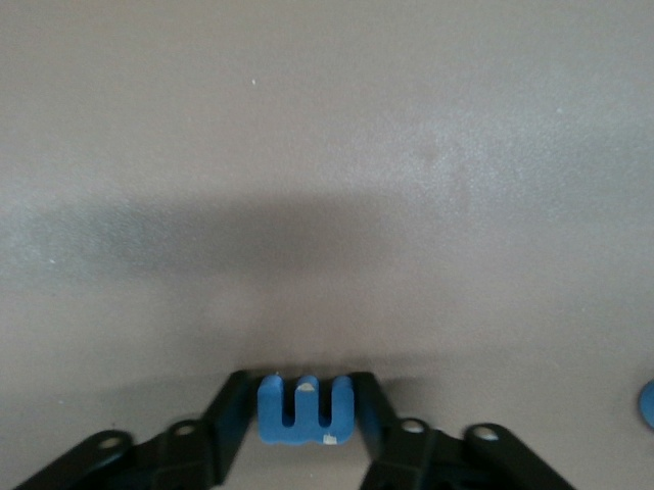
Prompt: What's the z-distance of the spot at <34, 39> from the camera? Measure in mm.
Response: 145 millimeters

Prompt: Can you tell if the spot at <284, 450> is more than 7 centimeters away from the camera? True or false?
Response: true

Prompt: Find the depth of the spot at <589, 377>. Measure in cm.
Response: 15.2 centimeters

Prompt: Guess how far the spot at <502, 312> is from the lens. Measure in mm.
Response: 150 millimeters

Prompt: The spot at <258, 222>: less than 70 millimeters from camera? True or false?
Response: false

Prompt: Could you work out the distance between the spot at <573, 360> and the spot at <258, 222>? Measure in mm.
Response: 133 millimeters

